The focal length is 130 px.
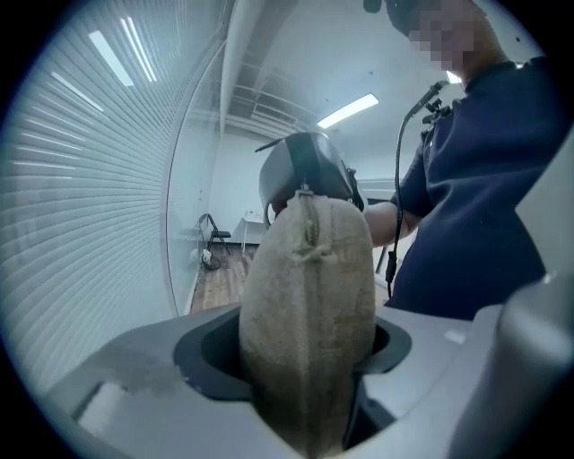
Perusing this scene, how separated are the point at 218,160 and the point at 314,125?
238.3 centimetres

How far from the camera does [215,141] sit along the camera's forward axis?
1.84 metres

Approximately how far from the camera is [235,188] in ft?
9.26

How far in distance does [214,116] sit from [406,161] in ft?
10.92

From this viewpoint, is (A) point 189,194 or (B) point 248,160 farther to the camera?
(B) point 248,160

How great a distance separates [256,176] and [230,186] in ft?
2.07

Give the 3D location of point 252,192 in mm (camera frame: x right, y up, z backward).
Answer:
(-896, 946, -3054)

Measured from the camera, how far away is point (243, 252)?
286.2 centimetres

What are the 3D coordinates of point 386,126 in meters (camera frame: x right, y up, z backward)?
(2.018, 2.240, -2.078)

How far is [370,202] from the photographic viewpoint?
310.6cm

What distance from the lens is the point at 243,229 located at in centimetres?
316.7

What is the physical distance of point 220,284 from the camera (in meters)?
1.64

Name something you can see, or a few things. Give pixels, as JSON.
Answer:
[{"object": "glasses case", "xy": [309, 305]}]

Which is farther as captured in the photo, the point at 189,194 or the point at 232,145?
the point at 232,145

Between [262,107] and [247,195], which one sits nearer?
[262,107]

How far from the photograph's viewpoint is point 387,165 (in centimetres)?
238.9

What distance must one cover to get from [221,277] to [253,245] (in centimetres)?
160.0

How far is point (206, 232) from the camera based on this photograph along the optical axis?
247.0 cm
